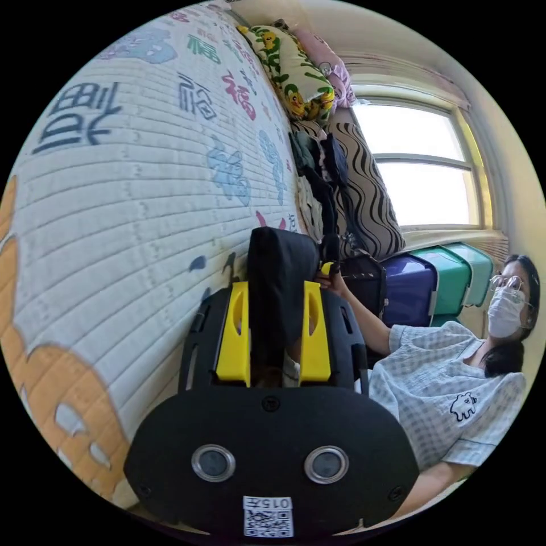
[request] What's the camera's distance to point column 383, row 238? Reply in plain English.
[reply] Approximately 0.899 metres.
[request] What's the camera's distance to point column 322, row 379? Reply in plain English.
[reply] Approximately 0.060 metres.
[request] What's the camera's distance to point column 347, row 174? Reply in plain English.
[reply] Approximately 0.736 metres.
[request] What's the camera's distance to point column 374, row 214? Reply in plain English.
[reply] Approximately 0.874 metres.
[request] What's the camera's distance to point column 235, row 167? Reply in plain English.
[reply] Approximately 0.166 metres.
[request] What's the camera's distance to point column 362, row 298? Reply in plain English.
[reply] Approximately 0.766 metres.
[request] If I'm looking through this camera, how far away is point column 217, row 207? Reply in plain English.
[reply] Somewhere near 0.138 metres.
